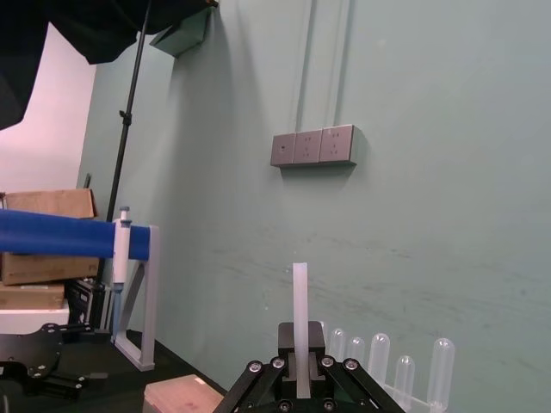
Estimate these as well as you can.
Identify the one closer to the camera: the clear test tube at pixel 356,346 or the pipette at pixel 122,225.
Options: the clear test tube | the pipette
the clear test tube
